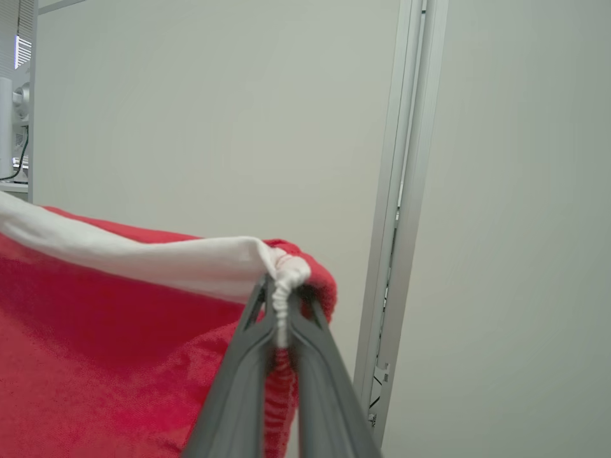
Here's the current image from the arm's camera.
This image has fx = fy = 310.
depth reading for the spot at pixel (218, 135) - 66 cm.
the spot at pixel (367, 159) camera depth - 56 cm.
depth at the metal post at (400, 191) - 54 cm.
